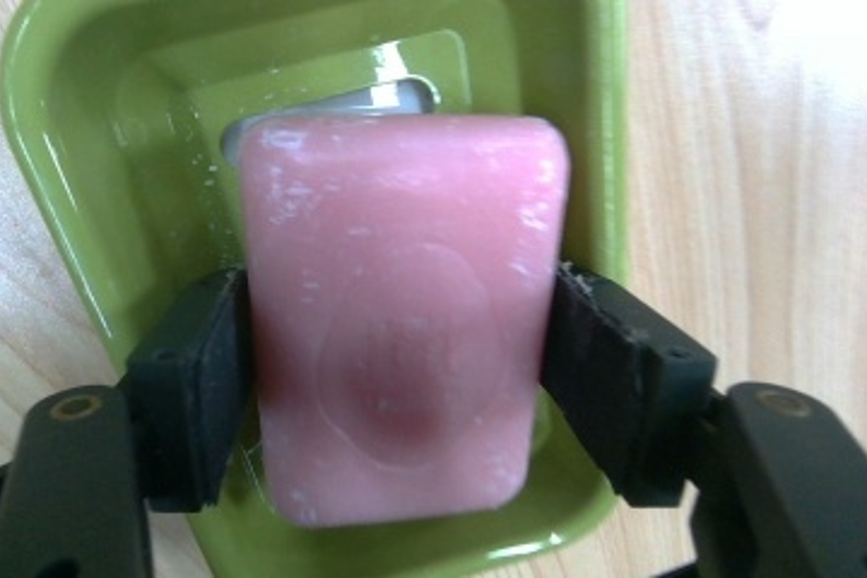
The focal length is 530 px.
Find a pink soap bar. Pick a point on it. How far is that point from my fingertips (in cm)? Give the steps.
Where the fingertips would meet: pixel (409, 319), depth ≈ 11.2 cm
Pink soap bar: pixel (403, 314), depth ≈ 7.8 cm
Ahead = object depth - fingertip depth = 7.8 - 11.2 = -3.4 cm
Right of the fingertips ≈ -0.4 cm
Down from the fingertips ≈ -0.3 cm
Straight-line distance = √(ahead² + right² + down²) = √((-3.4)² + (-0.4)² + (-0.3)²) = 3.4 cm
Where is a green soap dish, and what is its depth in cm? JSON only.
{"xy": [61, 155], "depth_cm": 7.3}
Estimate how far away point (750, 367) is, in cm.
15.0
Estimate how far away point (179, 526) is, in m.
0.14
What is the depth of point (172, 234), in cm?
10.1
